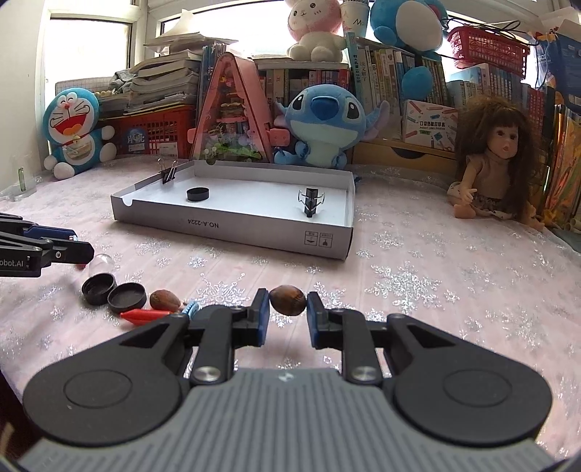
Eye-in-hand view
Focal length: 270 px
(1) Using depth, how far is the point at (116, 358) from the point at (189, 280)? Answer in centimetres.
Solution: approx. 17.2 cm
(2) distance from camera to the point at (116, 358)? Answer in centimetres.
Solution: approx. 5.4 cm
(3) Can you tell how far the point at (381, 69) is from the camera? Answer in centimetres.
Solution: approx. 51.2 cm
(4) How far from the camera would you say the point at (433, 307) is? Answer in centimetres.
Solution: approx. 19.9 cm
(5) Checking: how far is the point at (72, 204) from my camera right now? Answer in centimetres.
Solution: approx. 36.3 cm
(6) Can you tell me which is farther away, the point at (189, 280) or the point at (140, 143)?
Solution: the point at (140, 143)
